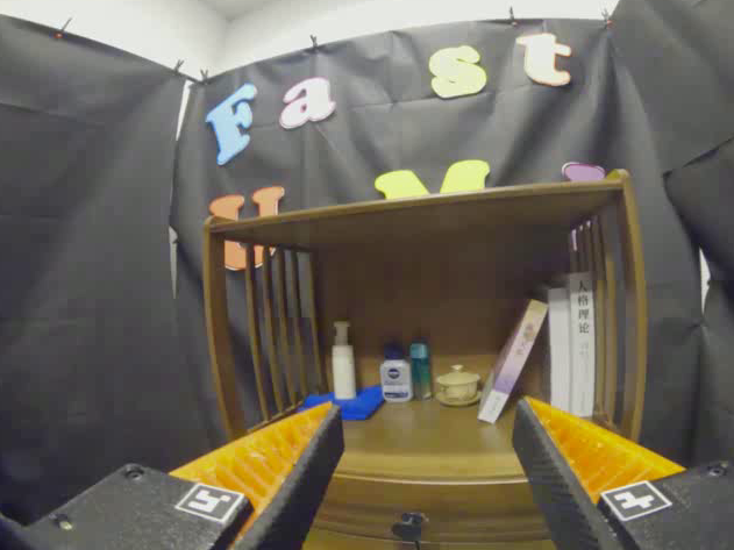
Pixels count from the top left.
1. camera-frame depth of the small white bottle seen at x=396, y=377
723 mm
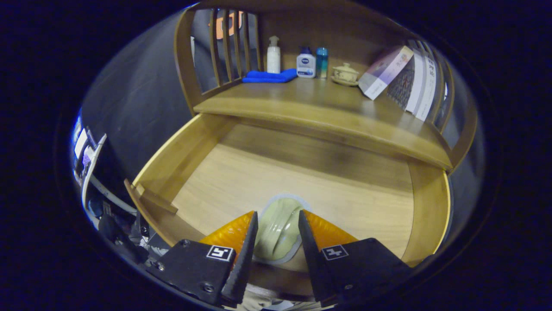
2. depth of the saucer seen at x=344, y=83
308 mm
